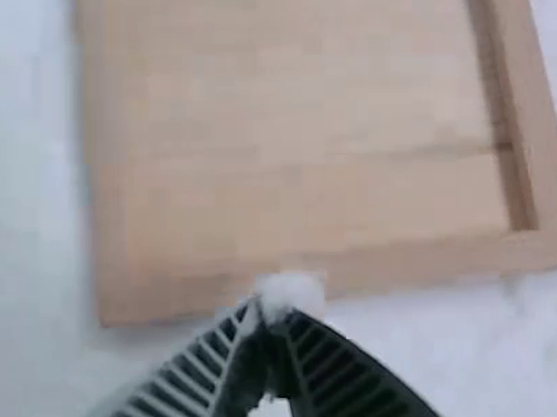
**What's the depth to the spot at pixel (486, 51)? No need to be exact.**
Around 16 cm.

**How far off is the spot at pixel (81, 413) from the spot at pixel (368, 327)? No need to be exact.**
Around 7 cm.

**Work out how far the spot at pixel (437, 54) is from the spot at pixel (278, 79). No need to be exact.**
Around 4 cm.

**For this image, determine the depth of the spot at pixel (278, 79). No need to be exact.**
Around 17 cm.

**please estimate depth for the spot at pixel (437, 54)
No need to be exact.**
Around 16 cm.

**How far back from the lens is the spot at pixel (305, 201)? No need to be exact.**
Around 16 cm.

